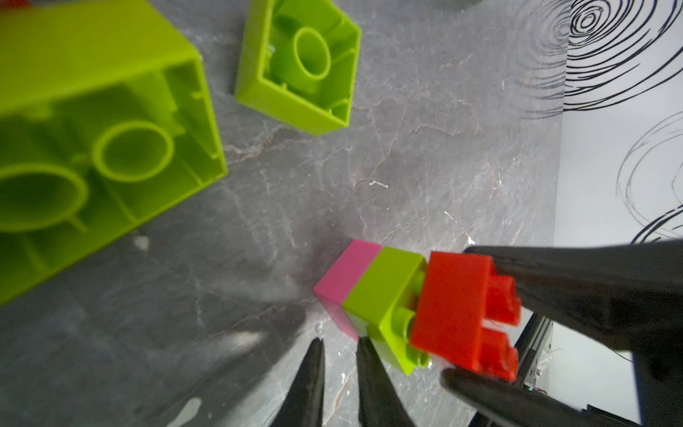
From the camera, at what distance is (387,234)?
0.137m

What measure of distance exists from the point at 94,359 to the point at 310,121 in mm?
86

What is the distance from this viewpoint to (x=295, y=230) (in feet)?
0.321

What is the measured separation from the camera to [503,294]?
7.2 cm

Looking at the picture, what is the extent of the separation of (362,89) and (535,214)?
39.2cm

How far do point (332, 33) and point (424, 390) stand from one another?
219 millimetres

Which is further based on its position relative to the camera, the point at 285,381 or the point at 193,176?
the point at 285,381

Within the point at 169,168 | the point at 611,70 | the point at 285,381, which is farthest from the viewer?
the point at 611,70

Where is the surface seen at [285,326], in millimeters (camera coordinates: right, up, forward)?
(-22, -43, 98)

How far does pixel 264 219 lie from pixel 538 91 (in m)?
0.412

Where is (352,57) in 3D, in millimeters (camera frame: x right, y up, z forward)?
(4, 50, 80)

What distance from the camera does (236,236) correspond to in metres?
0.083

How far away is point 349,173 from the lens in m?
0.114

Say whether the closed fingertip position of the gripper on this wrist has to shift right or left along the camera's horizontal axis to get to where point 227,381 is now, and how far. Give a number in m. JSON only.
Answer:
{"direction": "left", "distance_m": 0.040}

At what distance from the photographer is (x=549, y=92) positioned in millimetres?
372

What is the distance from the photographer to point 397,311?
0.267 feet

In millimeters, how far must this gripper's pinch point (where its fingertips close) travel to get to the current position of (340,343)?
26

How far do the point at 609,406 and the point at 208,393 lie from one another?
854 mm

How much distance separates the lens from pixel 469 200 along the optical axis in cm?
20.8

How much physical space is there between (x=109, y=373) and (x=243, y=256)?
4.3 centimetres

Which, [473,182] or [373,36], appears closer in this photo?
[373,36]

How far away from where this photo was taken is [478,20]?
0.191 meters

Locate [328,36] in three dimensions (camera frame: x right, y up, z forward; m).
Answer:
(-0.004, 0.056, 0.081)

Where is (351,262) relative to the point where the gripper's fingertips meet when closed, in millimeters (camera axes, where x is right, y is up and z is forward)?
(5, 31, 10)

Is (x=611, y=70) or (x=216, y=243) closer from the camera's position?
(x=216, y=243)

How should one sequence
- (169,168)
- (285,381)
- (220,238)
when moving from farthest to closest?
(285,381), (220,238), (169,168)

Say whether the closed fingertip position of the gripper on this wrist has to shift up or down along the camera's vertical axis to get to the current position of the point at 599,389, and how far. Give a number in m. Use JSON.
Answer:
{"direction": "down", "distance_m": 0.317}
